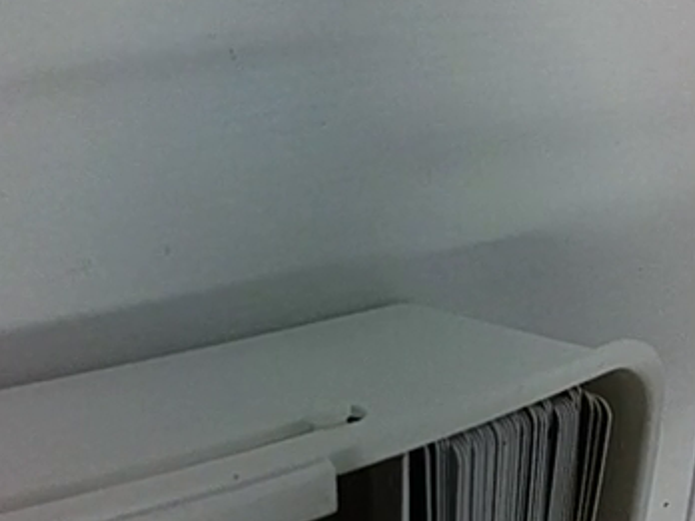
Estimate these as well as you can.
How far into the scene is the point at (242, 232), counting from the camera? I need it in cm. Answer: 13.6 centimeters
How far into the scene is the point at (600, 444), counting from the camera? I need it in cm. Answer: 11.1 centimeters
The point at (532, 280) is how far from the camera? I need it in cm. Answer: 18.0 centimeters
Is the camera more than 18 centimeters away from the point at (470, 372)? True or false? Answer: false
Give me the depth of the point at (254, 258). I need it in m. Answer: 0.139 meters
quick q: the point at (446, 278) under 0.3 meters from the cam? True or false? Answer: true
